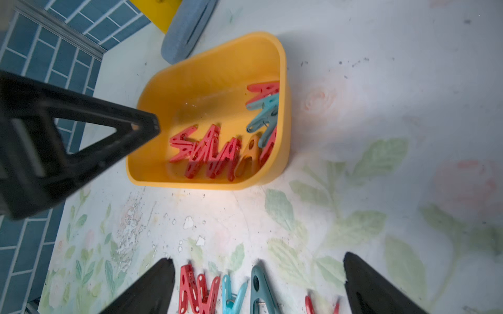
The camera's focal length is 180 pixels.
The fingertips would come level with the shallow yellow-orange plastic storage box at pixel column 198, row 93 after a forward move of 25.7 cm.
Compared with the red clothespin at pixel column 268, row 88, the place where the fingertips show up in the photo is lower.
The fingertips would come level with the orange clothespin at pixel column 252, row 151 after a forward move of 14.6 cm.
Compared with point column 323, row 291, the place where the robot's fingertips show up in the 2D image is higher.
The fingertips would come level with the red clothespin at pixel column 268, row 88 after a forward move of 19.7 cm.
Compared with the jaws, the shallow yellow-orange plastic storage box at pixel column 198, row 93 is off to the left.
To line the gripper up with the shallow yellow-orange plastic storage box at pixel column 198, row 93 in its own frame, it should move 9.7 cm to the left and 5.1 cm up.
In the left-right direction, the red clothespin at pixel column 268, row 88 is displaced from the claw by 1.8 cm to the right.
